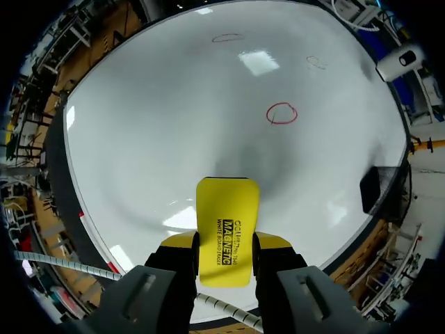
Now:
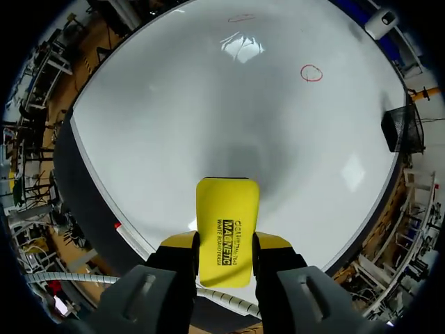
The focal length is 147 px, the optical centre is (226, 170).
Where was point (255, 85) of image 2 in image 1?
[206, 123]
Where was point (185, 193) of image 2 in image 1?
[128, 209]
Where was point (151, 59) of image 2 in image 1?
[130, 74]
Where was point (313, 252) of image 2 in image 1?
[236, 290]
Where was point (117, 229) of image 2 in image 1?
[81, 217]
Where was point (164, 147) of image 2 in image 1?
[119, 165]
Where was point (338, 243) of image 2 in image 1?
hidden
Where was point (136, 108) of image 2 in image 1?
[107, 123]
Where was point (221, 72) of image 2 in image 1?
[178, 103]
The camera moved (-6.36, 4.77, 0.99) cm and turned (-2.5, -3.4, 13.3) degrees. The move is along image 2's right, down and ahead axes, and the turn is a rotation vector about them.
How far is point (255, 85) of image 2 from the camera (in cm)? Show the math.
Match in image 1: (206, 123)
Lens distortion: too large to triangulate
Depth by eye ≈ 15.9 cm
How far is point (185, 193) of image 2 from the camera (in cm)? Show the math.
Match in image 1: (128, 209)
Lens distortion: too large to triangulate
Depth by eye ≈ 16.7 cm
